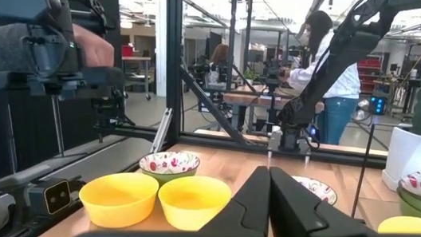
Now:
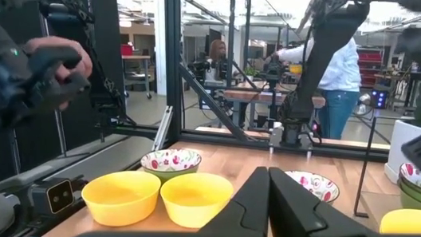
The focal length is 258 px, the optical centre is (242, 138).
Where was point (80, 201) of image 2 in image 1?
[78, 202]
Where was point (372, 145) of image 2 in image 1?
[370, 151]
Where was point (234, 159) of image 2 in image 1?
[232, 162]
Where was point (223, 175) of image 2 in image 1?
[221, 178]
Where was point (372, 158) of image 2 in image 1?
[370, 164]
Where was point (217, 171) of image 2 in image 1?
[215, 174]
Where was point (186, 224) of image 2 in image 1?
[184, 227]
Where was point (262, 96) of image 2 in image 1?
[262, 99]
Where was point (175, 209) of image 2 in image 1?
[172, 212]
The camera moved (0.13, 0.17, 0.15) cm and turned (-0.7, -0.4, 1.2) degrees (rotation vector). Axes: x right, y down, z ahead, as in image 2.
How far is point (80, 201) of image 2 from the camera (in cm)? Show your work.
Match in image 1: (78, 202)
Lens distortion: small
Corrected for the turn = (78, 202) rotated by (0.7, 0.4, -1.2) degrees = (82, 202)
Parallax in x = 82 - 80 = 2 px, too small to triangulate
Estimated depth ~ 44.8 cm
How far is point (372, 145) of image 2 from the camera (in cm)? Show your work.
Match in image 1: (370, 151)
Lens distortion: small
Corrected for the turn = (370, 151) rotated by (0.7, 0.4, -1.2) degrees = (372, 145)
Parallax in x = 372 - 372 = 0 px, too small to triangulate
Estimated depth ~ 76.6 cm
